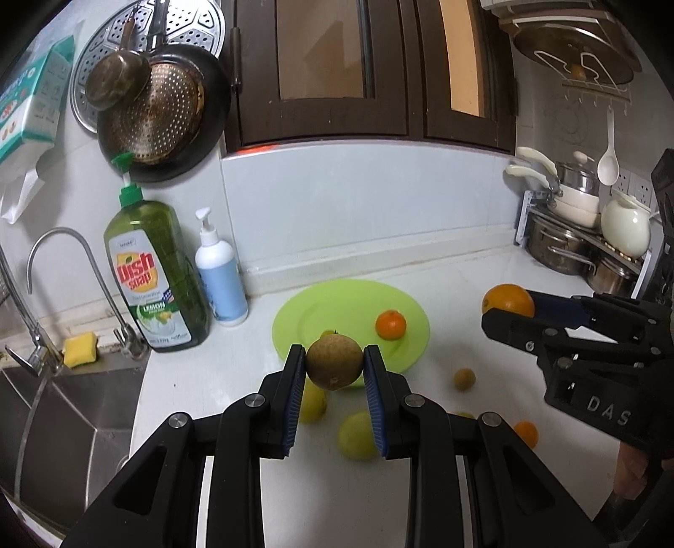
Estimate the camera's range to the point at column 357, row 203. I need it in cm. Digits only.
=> 44.9
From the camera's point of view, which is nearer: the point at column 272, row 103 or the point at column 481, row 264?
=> point at column 272, row 103
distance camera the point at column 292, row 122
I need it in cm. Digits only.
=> 39.9
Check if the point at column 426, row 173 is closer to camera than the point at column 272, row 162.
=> no
